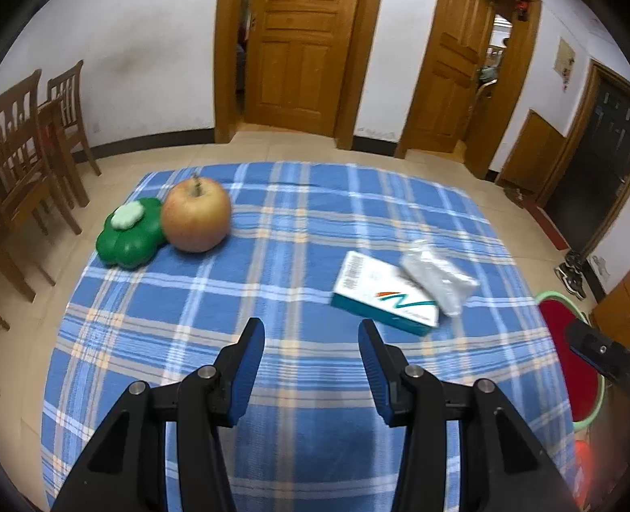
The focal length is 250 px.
Estimate depth: point 406,80.
=> 1.28 metres
So how far away from us is point 248,95 in this picture?
=> 1.69 metres
Is it the case that point 124,321 lies farther from the camera than point 311,120? Answer yes or no.
=> No
Give me the depth of point 327,202.
=> 0.29 metres
